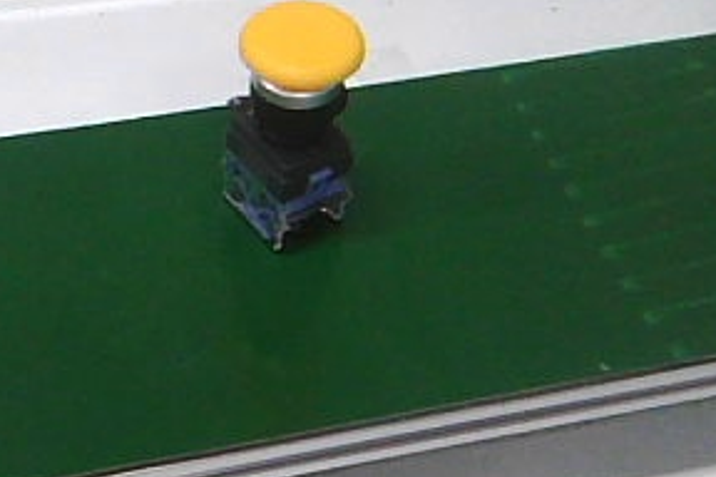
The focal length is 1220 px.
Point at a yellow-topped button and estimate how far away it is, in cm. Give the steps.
Position in the image: (299, 43)
Edge pixels: (242, 47), (364, 47)
Size in the image = 364 - 242 = 122 px
True size ≈ 3.6 cm
Depth = focal length × true size / size in the image = 1220 × 3.6 / 122 = 36.0 cm
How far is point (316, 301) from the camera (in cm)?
39.6
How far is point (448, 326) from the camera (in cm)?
39.0
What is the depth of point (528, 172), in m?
0.435
